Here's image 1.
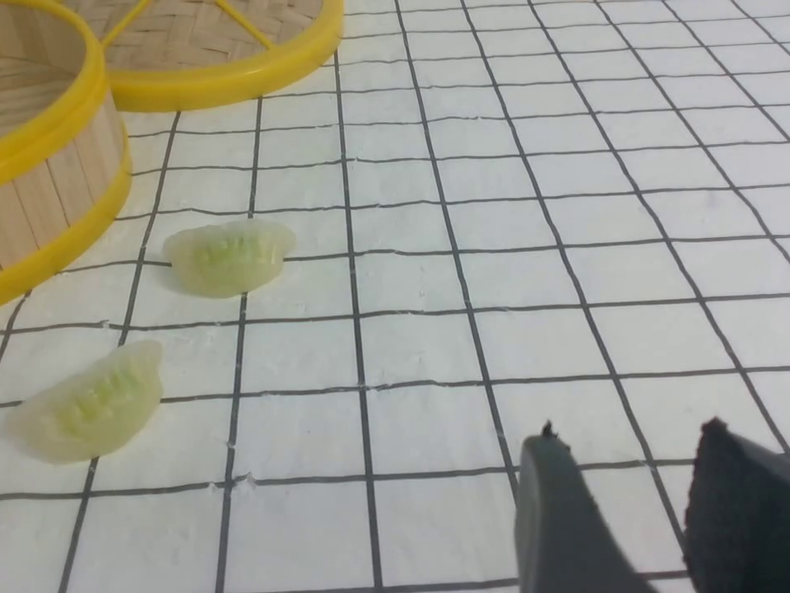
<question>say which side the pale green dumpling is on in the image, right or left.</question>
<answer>left</answer>
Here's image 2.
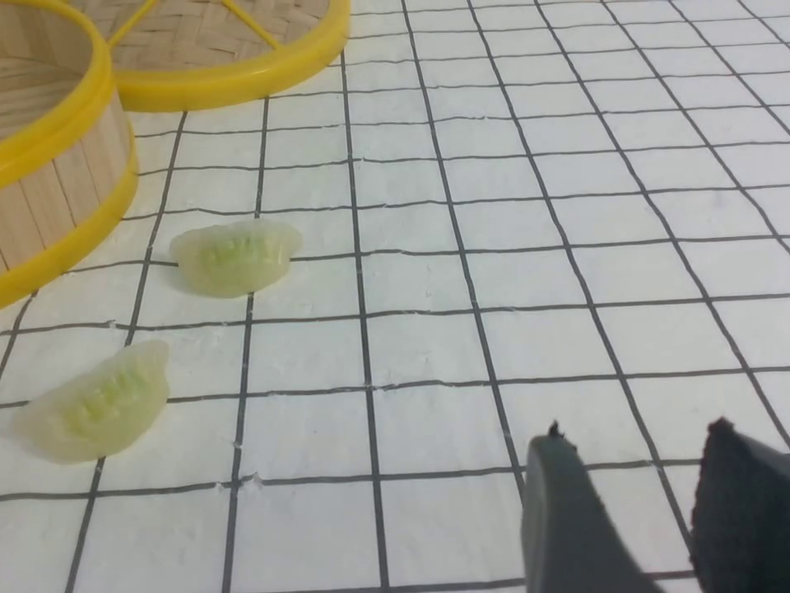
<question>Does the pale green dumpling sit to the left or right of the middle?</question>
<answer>left</answer>
